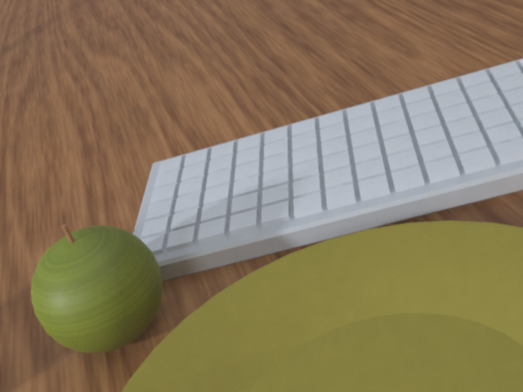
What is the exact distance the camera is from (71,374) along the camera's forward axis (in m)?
0.412

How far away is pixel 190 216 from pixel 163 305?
6.2 centimetres

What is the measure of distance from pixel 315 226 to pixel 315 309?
0.213 ft

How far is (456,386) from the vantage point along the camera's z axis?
318 millimetres

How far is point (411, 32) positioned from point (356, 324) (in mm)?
346

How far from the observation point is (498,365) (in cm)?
32.0

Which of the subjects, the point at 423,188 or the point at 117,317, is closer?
the point at 117,317

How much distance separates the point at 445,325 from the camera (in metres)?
0.349

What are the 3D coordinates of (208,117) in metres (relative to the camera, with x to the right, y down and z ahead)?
(-0.042, -0.063, 0.632)

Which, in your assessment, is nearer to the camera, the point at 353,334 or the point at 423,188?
the point at 353,334

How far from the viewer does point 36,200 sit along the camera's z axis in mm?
605

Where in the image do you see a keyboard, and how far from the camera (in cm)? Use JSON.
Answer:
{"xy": [337, 173], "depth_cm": 46.1}

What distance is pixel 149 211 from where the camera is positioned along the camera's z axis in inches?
19.51

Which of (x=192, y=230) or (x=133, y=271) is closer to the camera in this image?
(x=133, y=271)

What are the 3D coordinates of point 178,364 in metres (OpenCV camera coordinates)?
(-0.039, 0.078, 0.369)

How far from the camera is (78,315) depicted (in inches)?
15.04

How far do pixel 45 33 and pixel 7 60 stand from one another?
0.075m

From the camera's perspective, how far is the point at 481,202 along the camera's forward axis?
0.422 metres
